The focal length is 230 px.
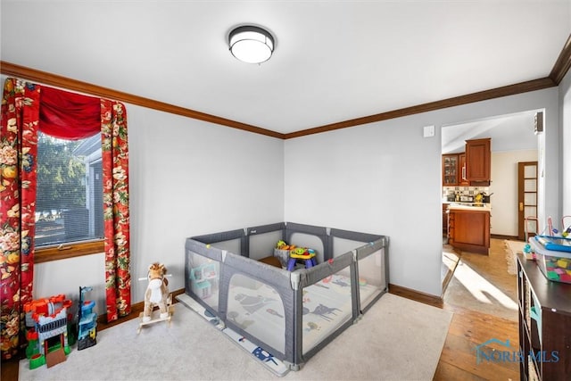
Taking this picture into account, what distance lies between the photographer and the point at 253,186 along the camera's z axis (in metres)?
3.75

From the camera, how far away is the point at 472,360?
177 centimetres

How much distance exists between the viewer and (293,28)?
142 centimetres

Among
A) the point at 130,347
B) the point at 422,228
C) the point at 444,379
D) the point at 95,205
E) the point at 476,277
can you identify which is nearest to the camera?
the point at 444,379

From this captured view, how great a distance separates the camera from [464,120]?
8.25 ft

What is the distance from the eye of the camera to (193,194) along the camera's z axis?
299 centimetres

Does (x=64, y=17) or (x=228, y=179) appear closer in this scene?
(x=64, y=17)

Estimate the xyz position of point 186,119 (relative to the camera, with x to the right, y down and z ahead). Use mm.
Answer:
(-1263, -915, 2924)

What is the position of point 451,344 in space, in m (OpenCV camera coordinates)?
(1.42, 1.32, 1.96)

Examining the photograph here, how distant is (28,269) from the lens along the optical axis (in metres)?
1.85

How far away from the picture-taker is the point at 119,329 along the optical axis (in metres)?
2.18

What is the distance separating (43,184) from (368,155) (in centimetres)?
357

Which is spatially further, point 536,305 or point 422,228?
point 422,228

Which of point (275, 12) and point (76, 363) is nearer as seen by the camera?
point (275, 12)

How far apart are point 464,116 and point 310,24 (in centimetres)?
215

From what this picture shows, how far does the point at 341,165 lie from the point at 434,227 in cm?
147

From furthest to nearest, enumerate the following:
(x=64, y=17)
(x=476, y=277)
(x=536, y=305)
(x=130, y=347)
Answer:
(x=476, y=277)
(x=130, y=347)
(x=64, y=17)
(x=536, y=305)

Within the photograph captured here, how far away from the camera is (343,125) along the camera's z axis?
3424 mm

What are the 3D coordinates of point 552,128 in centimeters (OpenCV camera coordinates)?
(243, -56, 207)

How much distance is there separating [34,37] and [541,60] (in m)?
3.70

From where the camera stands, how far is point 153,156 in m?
2.65

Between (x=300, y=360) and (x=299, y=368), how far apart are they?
0.05 metres

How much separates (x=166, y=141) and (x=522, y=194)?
7.97 meters
